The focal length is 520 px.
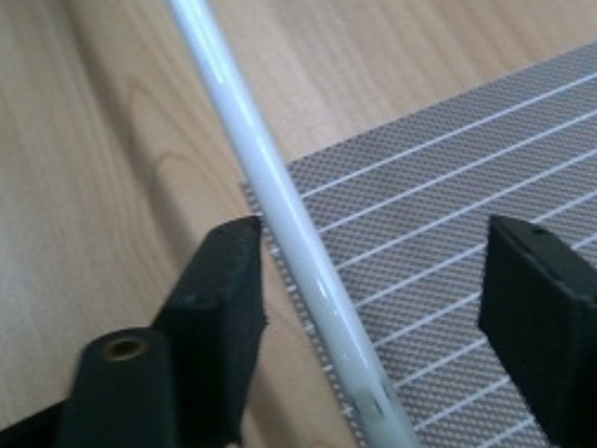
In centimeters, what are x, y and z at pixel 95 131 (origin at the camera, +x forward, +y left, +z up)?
(17.1, 6.6, 3.0)

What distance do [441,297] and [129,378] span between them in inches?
4.33

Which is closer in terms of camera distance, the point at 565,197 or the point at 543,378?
the point at 543,378

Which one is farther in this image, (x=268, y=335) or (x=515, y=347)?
(x=268, y=335)

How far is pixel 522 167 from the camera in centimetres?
16.7

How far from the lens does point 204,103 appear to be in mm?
175

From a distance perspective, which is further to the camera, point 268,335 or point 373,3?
point 373,3

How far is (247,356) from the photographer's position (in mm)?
87

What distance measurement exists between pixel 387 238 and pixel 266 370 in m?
0.054

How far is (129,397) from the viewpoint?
0.062 meters

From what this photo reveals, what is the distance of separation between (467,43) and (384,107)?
0.136 ft

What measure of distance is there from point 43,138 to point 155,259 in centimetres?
5.6

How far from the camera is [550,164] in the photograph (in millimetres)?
167

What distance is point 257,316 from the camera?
9.4 cm

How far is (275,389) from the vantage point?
14.6 cm

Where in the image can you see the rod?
(302, 252)

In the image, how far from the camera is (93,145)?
0.169 metres

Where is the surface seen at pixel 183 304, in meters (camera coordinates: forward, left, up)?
(0.073, 0.016, -0.011)
